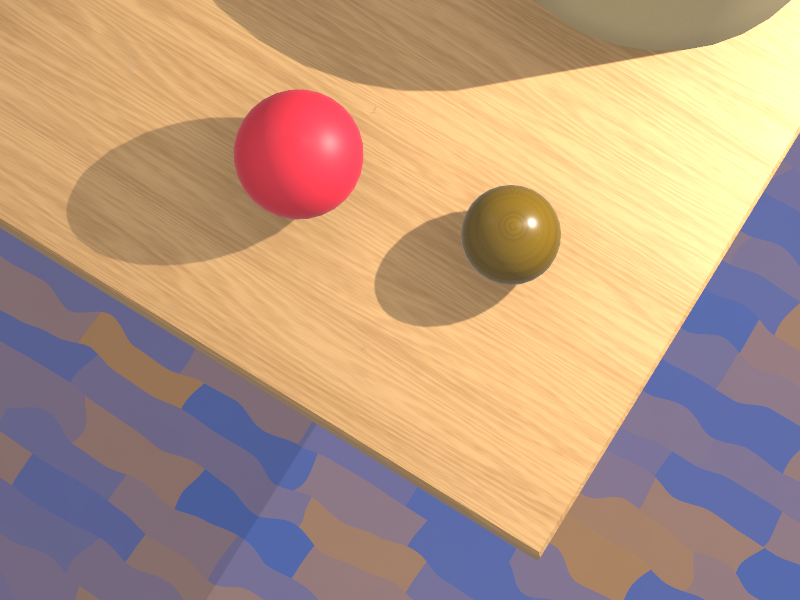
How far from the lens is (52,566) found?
7.197 ft

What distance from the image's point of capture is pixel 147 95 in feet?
4.742

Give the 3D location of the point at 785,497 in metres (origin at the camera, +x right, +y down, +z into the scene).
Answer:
(0.310, 0.159, 2.210)

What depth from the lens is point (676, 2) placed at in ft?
4.415

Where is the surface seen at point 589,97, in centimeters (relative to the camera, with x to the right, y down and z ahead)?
(10.0, -10.7, 144.8)

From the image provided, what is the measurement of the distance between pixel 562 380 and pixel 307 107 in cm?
19.5

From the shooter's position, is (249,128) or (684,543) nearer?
(249,128)

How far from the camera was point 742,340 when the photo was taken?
2.229 metres

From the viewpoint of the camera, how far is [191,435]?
2211mm

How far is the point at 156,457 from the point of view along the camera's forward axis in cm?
220.8

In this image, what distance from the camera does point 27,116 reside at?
1.443 metres

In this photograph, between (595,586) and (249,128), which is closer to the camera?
(249,128)

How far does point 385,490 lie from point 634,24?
0.866 m

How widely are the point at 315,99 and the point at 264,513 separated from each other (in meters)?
0.859

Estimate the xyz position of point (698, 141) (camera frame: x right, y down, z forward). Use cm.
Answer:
(15.7, -8.3, 144.5)

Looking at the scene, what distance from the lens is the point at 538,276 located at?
4.624 feet

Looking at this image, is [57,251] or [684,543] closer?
[57,251]

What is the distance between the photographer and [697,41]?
1437 millimetres

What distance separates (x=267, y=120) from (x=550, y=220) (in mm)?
152

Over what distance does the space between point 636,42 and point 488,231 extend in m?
0.138

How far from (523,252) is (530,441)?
103 mm
